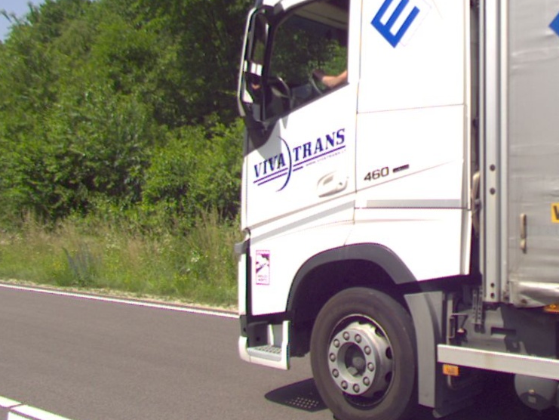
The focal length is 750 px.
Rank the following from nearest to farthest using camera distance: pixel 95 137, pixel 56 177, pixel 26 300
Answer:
pixel 26 300 < pixel 95 137 < pixel 56 177

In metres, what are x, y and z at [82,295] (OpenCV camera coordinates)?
(-3.20, 1.37, 13.27)

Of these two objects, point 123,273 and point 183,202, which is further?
point 183,202

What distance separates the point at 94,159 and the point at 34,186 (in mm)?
2087

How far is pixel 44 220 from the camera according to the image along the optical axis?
84.7ft

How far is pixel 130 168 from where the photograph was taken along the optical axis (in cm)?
2302

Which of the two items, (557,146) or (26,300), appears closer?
(557,146)

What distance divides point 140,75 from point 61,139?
1406 cm

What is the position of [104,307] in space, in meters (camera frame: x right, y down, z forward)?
(-2.49, 1.37, 11.59)

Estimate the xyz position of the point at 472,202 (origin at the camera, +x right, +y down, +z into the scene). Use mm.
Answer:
(1227, -48, 4660)

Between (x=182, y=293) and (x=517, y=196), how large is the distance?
31.8 ft

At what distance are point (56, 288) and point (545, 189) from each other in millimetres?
12681

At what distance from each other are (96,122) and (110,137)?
0.79 m

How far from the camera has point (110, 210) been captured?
2252cm

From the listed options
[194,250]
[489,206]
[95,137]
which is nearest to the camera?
[489,206]

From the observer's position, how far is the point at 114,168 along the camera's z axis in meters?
25.4

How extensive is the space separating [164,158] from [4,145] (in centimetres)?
1099

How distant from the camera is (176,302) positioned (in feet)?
40.4

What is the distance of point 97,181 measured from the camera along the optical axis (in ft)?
91.5

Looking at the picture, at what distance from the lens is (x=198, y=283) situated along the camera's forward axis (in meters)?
13.6

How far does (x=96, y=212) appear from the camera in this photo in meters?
26.3

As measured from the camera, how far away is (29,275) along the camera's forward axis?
17690 millimetres
